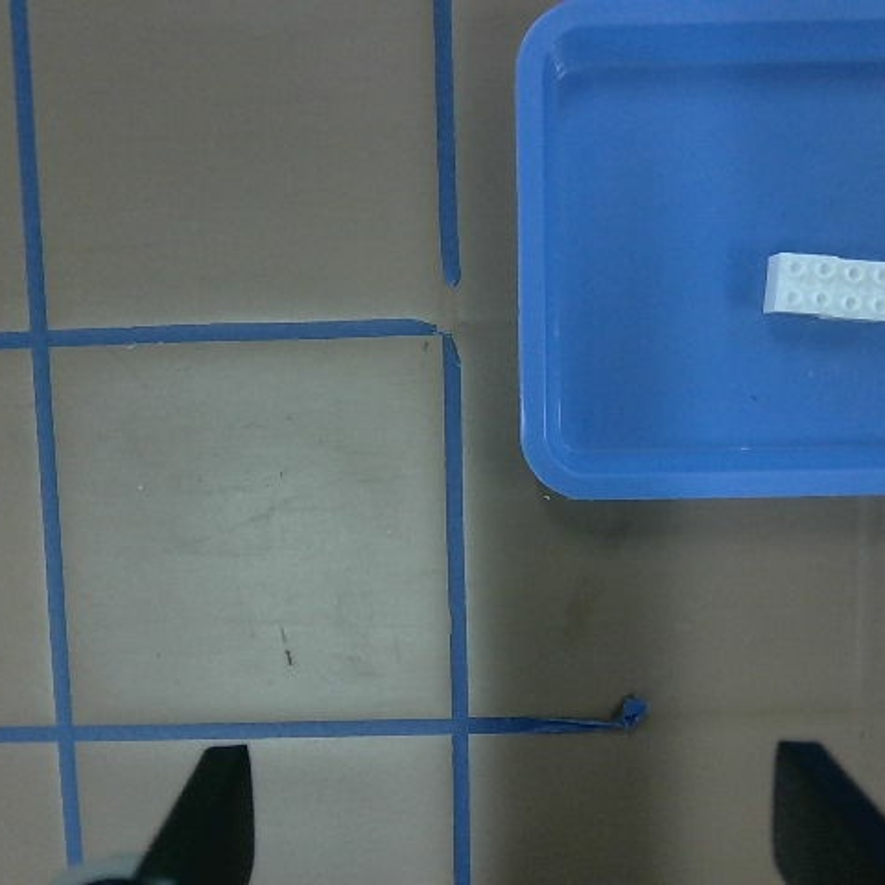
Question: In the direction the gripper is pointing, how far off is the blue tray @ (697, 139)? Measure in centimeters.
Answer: 34.6 centimeters.

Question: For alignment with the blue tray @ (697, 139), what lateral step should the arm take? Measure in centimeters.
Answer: 12.4 centimeters right.

